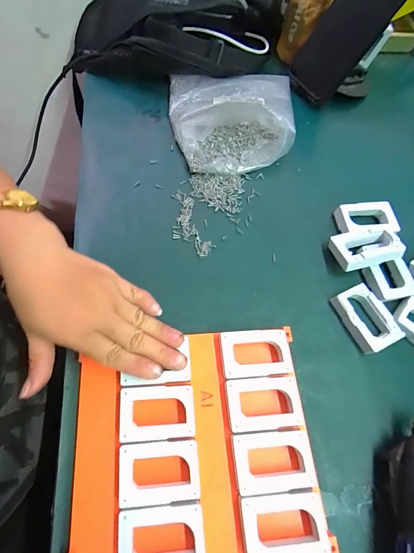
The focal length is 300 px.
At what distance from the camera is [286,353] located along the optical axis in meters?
0.28

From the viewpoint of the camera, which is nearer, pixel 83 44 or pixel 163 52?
pixel 163 52

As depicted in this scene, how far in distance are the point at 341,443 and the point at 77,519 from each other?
220 millimetres

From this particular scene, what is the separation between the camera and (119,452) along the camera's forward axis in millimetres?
234

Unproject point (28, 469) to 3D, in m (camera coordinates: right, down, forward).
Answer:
(-0.179, 0.191, 0.298)

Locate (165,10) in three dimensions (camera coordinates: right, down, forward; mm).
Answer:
(-59, -375, 394)

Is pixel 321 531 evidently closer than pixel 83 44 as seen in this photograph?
Yes

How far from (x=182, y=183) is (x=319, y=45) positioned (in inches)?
10.92

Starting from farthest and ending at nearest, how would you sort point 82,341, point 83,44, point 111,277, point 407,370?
1. point 83,44
2. point 407,370
3. point 111,277
4. point 82,341

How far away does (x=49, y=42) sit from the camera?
530 millimetres

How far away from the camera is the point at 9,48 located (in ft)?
1.81

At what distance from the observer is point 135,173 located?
352 mm

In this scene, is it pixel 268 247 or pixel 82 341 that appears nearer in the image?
pixel 82 341

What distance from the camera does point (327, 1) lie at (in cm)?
36.6

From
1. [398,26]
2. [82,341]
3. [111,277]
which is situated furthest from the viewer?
[398,26]

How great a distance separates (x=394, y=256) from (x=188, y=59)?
1.112 ft

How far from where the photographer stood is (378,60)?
1.603 ft

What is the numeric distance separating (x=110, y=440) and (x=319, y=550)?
0.17 metres

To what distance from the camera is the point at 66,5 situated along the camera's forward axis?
46.2 centimetres

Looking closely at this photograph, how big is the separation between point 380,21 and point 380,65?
7.29 inches

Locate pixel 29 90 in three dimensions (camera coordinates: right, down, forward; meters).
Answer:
(-0.409, -0.430, 0.629)

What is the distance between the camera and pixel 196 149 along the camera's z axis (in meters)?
0.35

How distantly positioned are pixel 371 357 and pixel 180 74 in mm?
417
